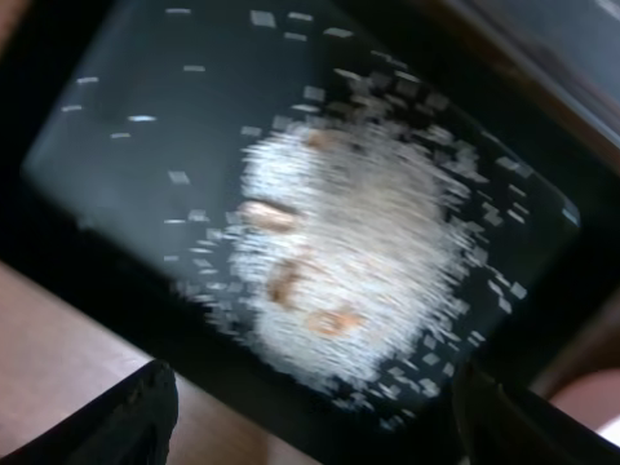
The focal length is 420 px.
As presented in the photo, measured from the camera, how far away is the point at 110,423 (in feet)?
0.228

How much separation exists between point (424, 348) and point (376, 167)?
10.3 cm

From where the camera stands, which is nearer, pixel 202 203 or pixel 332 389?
pixel 202 203

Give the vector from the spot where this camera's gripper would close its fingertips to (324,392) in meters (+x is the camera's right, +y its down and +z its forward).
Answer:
(0.009, 0.056, 0.142)

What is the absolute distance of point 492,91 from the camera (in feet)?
0.601

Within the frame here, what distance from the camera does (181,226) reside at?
21.5 centimetres

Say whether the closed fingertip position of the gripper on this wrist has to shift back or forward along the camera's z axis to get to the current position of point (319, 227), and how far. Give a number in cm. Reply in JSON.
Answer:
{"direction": "forward", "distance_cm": 11.8}

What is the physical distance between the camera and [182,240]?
8.54 inches

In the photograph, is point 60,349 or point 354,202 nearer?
point 354,202

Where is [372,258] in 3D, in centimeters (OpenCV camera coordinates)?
(3.2, 1.4, 21.7)

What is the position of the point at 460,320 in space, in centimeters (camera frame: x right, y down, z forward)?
(8.2, 4.8, 22.8)

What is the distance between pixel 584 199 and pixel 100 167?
0.241 metres

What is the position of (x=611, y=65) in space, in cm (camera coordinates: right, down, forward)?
(14.0, -7.8, 19.2)

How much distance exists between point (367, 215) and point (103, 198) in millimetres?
134

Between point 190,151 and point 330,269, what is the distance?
0.300 ft

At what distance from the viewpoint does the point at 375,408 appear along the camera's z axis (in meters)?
0.240

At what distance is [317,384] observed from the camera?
9.26 inches

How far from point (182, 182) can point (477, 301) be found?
0.167 meters

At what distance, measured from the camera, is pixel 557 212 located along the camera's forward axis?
0.216 metres

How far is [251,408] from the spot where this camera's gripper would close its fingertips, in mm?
121

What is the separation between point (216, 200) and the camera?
212mm

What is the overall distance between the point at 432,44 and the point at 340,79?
44 millimetres

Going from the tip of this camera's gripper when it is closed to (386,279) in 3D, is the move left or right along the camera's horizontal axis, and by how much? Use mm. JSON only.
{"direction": "right", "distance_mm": 41}

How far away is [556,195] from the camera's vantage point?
0.702ft
